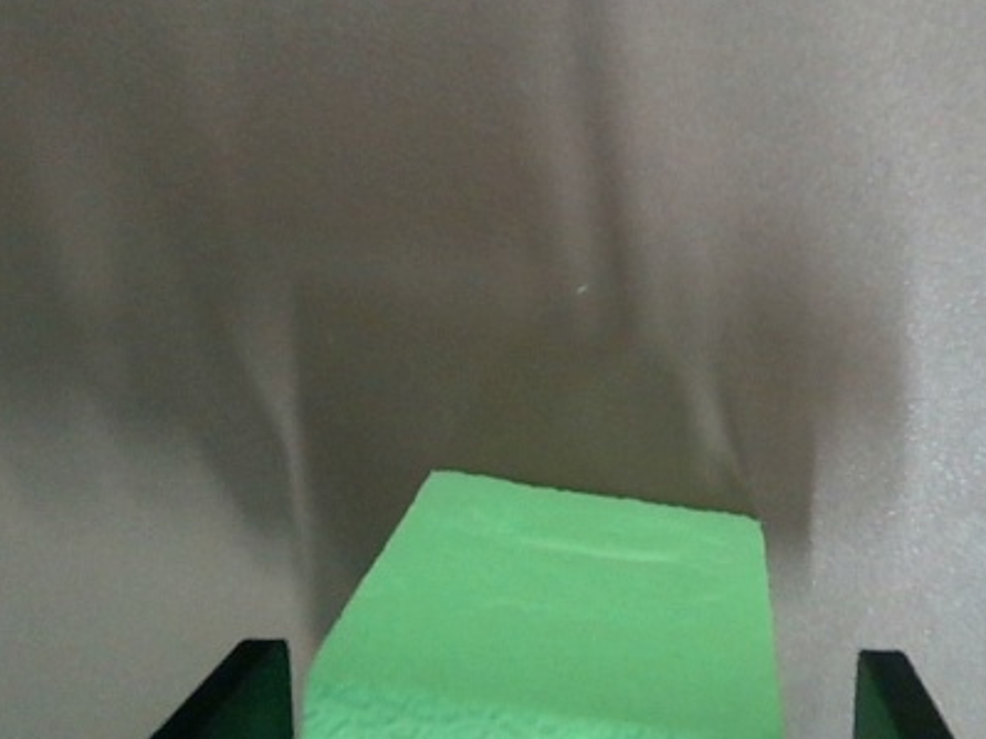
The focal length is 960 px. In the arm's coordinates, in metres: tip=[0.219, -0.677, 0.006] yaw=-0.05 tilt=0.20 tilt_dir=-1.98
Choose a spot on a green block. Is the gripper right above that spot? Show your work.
Green block: pixel (542, 708)
Where the gripper would land: (584, 648)
Offset right in the picture ~ 0.002 m
Offset up in the picture ~ 0.031 m, ignoring height (the point only appears below the landing spot because of the viewpoint)
Picture right, in the arm's axes = (cos(yaw), sin(yaw)) = (cos(-0.05), sin(-0.05)) = (0.999, -0.050)
Picture up, in the arm's axes = (-sin(yaw), cos(yaw)) = (0.050, 0.999)
Move = offset right * picture right + offset up * picture up = 0.002 * (0.999, -0.050) + 0.031 * (0.050, 0.999) = (0.004, 0.031) m
Target = tip + move = (0.219, -0.677) + (0.004, 0.031) = (0.223, -0.646) m
Length of the move = sqrt(0.004**2 + 0.031**2) = 0.031 m
Lined up (within 0.02 m)? 0.031 >= 0.02, so no
